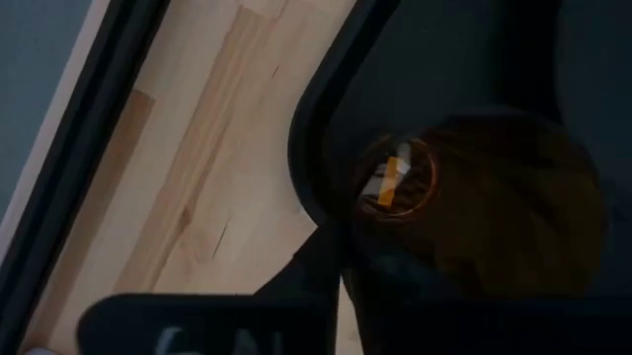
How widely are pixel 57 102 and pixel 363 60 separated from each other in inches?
7.45

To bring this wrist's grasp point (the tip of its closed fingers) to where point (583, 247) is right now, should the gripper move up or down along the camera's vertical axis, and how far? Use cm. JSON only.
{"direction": "down", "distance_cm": 2.7}

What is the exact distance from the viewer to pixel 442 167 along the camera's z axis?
204mm

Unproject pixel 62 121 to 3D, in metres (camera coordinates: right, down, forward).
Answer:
(-0.150, -0.034, 0.185)

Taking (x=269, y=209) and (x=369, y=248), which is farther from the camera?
(x=269, y=209)

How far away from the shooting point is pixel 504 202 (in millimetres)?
212

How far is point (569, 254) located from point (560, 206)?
0.116ft

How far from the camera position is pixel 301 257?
0.075 m

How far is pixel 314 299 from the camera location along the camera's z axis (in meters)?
0.057

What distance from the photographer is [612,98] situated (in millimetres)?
211

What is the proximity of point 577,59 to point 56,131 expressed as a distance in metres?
0.328

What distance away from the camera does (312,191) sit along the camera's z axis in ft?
0.652

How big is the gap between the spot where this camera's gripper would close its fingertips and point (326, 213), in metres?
0.092

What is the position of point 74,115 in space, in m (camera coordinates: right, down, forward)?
(-0.143, -0.038, 0.185)

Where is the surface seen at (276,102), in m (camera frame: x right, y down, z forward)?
(-0.027, -0.051, 0.206)

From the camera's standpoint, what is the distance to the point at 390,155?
0.203 meters

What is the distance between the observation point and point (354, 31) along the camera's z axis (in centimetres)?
18.4

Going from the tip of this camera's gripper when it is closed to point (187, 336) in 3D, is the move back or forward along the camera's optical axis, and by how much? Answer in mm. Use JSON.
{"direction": "back", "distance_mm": 75}

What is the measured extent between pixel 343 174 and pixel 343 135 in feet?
0.083

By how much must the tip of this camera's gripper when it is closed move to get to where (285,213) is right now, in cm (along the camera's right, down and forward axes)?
(-3.2, 0.3, 10.8)

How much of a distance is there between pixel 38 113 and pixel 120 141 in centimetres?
4.8

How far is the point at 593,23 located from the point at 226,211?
0.269 metres

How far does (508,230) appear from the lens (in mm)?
213

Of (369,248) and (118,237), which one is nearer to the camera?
(369,248)
